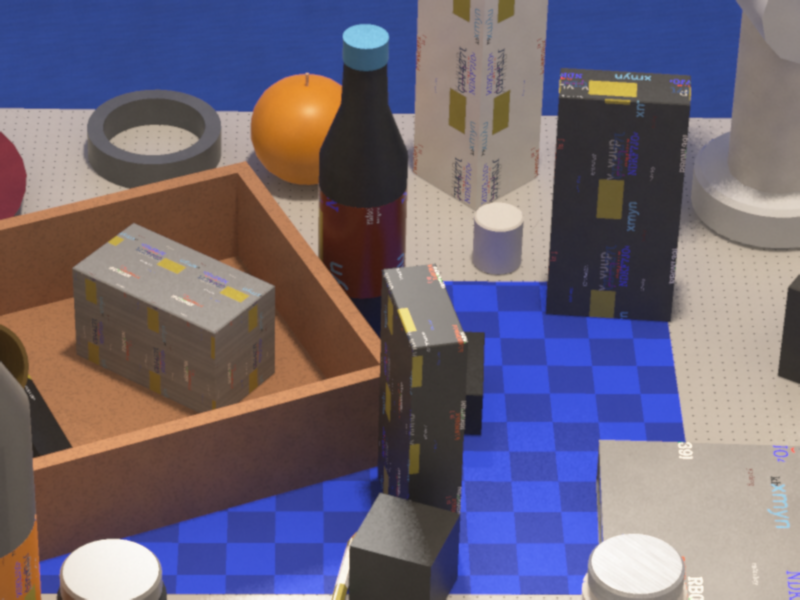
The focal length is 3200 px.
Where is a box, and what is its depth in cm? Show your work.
Pixel: (174, 320)
Edges: (73, 276), (274, 366)
Span in pixels = √((274 - 73)² + (366 - 276)²) = 220 px
Actual span ≈ 14.8 cm
Depth = focal length · actual span / span in pixels = 3200 · 14.8 / 220 = 215.3 cm
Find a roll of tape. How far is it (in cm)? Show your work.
Pixel: (152, 113)
Edges: (88, 150), (219, 119)
Span in pixels = √((219 - 88)² + (150 - 119)²) = 135 px
Actual span ≈ 10.1 cm
Depth = focal length · actual span / span in pixels = 3200 · 10.1 / 135 = 239.4 cm
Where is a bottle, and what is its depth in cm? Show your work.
Pixel: (363, 178)
Edges: (319, 180), (407, 182)
Span in pixels = √((407 - 319)² + (182 - 180)²) = 88 px
Actual span ≈ 5.9 cm
Depth = focal length · actual span / span in pixels = 3200 · 5.9 / 88 = 214.5 cm
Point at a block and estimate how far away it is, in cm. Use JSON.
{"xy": [404, 552], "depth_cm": 195.4}
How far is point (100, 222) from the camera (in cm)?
221.1
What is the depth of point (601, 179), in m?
2.167
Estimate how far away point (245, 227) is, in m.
2.252
